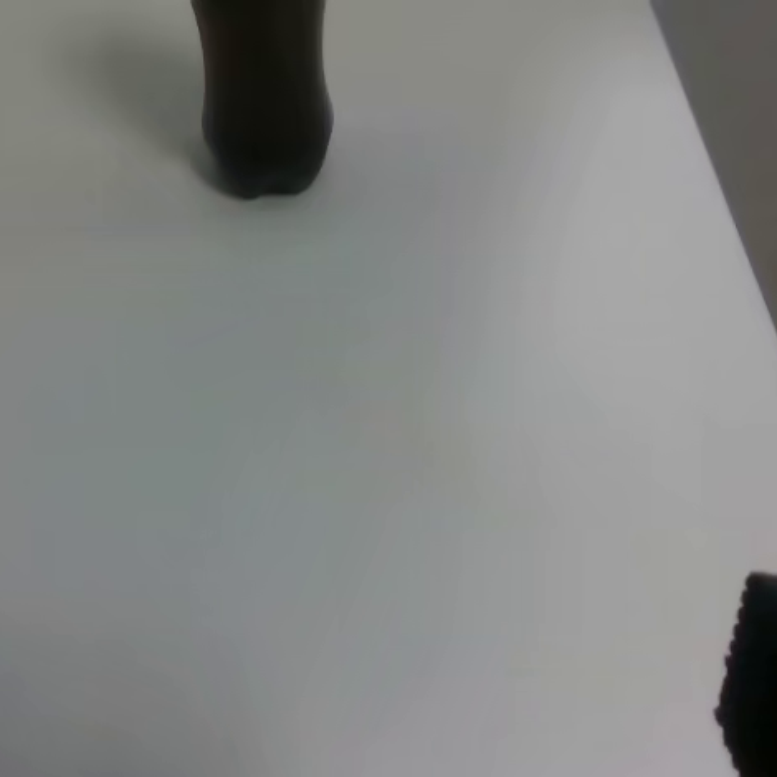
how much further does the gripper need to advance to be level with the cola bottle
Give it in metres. 0.366 m more.
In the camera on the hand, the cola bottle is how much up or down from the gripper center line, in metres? Move 0.023 m up.
